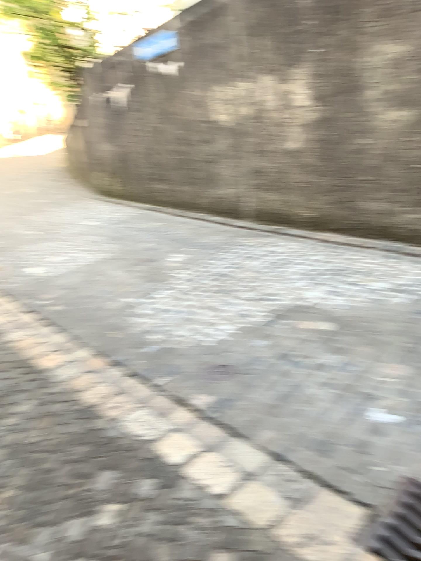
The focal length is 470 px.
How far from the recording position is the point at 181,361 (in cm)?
266

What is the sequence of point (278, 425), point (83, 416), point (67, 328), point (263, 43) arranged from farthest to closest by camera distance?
point (263, 43) → point (67, 328) → point (83, 416) → point (278, 425)

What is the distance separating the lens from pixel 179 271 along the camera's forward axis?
13.4 feet

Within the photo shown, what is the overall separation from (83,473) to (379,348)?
1588 mm

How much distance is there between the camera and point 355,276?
3.46m

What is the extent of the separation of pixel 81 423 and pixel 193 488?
735mm

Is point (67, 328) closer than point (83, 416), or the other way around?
point (83, 416)

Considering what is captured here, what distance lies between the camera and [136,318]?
333cm

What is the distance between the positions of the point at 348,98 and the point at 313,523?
3530 mm

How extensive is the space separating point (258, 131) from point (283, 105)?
407mm

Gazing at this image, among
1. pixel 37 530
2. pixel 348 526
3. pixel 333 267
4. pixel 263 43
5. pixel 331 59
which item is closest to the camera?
pixel 348 526

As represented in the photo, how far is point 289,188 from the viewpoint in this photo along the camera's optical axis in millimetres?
4781

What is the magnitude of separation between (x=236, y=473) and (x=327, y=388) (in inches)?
26.7

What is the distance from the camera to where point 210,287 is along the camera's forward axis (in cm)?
366

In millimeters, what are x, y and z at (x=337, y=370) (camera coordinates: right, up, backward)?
(635, -460, -2348)

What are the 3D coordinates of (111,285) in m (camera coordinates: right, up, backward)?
(-0.86, -0.05, -4.04)

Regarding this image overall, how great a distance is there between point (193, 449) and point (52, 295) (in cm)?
249

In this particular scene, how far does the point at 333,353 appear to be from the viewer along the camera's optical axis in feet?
8.22

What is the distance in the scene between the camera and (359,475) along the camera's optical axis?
1704 mm

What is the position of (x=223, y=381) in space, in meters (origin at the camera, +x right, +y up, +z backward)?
(0.06, -0.53, -2.40)

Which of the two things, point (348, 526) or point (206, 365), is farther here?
point (206, 365)

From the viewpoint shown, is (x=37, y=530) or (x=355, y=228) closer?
(x=37, y=530)

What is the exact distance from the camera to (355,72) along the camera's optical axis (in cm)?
391
